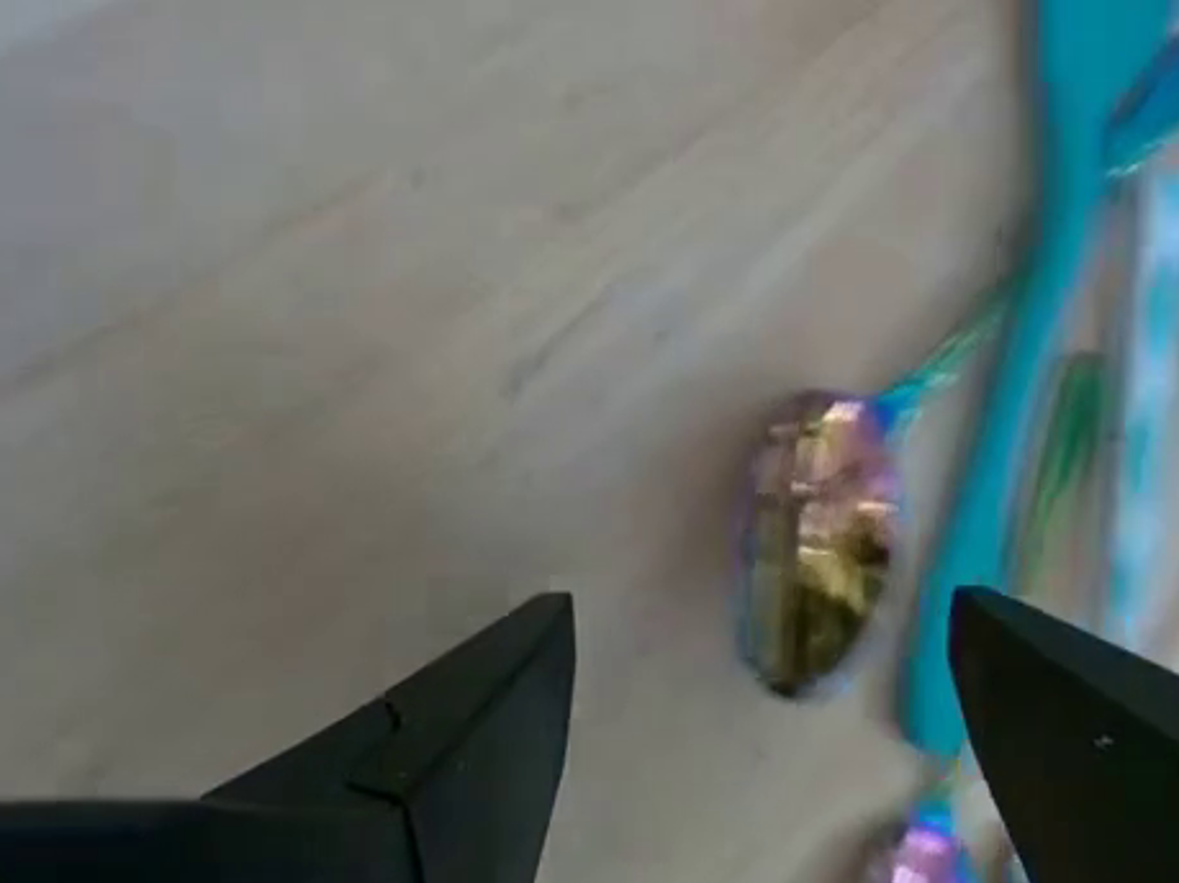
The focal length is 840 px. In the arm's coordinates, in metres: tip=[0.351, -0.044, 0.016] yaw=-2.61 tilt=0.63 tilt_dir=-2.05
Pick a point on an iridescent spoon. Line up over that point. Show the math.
Iridescent spoon: pixel (810, 537)
Going straight down, the gripper lands at: (726, 607)
Offset right in the picture ≈ 0.008 m
Offset up in the picture ≈ 0.010 m
Picture right, in the arm's axes = (cos(yaw), sin(yaw)) = (cos(-2.61), sin(-2.61)) = (-0.862, -0.507)
Picture up, in the arm's axes = (-sin(yaw), cos(yaw)) = (0.507, -0.862)
Move = offset right × picture right + offset up × picture up = 0.008 × (-0.862, -0.507) + 0.010 × (0.507, -0.862) = (-0.002, -0.013) m
New position = tip + move = (0.351, -0.044) + (-0.002, -0.013) = (0.349, -0.057) m
Distance to move = √((-0.002)² + (-0.013)²) = 0.013 m
Lined up before the move (within 0.02 m)? 0.013 < 0.02, so yes
